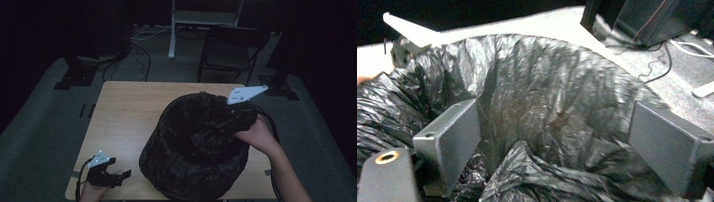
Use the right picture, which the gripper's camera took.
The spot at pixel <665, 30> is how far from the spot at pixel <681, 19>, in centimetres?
Just about 15.1 cm.
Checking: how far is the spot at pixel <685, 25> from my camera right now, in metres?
About 1.567 m.
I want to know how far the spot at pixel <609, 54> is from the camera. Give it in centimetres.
I'd estimate 60.5 cm.
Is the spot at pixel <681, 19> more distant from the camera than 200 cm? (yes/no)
No.
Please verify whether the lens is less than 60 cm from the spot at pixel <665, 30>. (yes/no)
No.
